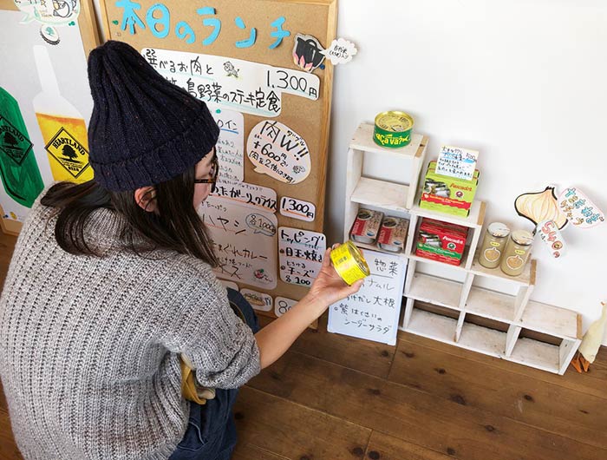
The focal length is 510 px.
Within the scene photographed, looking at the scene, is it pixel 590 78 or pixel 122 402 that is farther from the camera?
pixel 590 78

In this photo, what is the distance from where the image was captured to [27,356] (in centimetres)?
101

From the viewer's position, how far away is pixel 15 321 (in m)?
1.01

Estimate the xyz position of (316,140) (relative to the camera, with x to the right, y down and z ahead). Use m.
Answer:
(0.04, -0.27, 1.52)

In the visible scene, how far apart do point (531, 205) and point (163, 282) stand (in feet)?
3.51

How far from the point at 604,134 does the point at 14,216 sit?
7.42 ft

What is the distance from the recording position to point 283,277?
185 centimetres

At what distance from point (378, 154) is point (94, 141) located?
890mm

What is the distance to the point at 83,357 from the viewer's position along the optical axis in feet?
3.17

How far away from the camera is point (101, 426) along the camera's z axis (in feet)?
3.46

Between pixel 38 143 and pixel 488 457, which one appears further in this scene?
pixel 38 143

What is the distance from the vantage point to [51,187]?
115cm

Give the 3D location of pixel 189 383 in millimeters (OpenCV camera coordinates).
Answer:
(-266, 358, 1202)

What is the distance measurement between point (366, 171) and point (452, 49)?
0.46 metres

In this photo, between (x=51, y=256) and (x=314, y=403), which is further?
(x=314, y=403)

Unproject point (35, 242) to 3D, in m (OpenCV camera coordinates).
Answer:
(-0.53, 0.02, 1.02)

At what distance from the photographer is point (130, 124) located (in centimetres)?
90

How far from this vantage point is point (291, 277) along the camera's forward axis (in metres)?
1.84

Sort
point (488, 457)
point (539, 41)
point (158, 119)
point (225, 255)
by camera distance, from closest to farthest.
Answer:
point (158, 119)
point (539, 41)
point (488, 457)
point (225, 255)

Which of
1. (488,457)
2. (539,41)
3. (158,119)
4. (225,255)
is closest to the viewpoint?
(158,119)

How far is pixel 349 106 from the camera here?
4.95 feet

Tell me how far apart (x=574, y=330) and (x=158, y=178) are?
140 centimetres

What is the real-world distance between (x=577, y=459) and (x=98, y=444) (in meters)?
1.33
